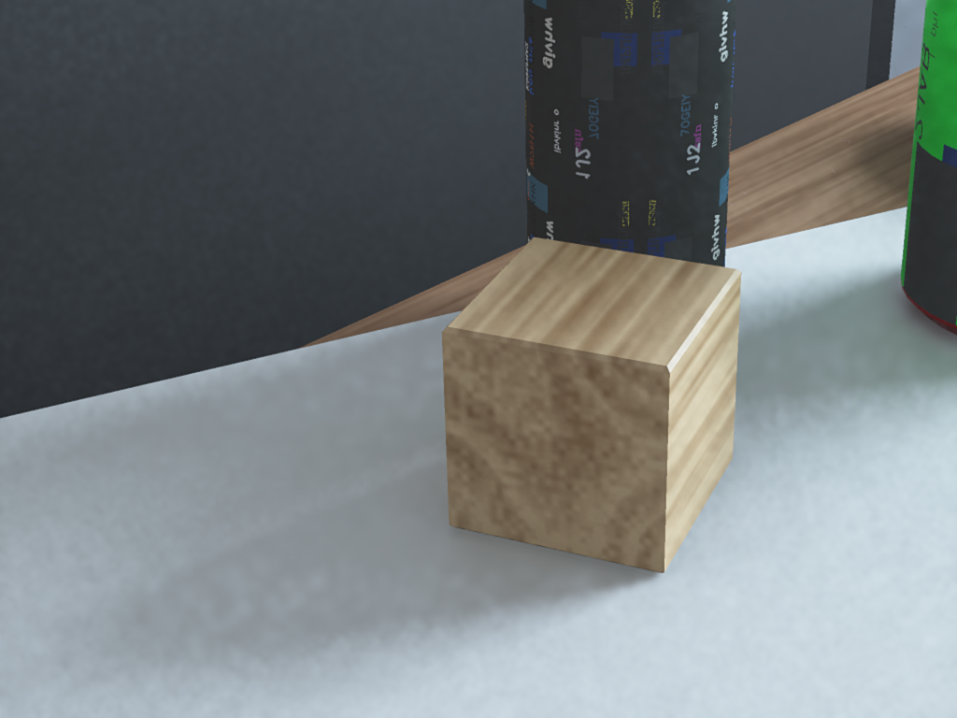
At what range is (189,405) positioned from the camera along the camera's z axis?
45.3 centimetres

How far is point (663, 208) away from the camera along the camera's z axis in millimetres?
451

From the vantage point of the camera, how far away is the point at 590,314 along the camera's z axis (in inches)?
15.05

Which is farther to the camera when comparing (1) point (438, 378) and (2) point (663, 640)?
(1) point (438, 378)

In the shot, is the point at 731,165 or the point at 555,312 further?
the point at 731,165

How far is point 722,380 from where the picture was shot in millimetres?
402

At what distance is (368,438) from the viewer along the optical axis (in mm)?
436

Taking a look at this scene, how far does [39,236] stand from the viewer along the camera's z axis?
2.672 feet

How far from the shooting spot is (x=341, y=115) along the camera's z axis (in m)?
0.92

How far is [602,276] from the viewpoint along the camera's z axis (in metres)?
0.40

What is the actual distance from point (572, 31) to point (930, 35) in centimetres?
9.1

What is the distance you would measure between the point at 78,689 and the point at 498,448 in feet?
0.32

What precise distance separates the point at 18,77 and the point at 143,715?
489mm

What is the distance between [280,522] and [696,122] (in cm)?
13.9

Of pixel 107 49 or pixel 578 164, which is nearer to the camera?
pixel 578 164

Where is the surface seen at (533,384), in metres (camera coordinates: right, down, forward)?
(0.011, 0.005, 0.376)

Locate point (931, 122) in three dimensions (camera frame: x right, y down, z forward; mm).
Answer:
(113, -59, 459)
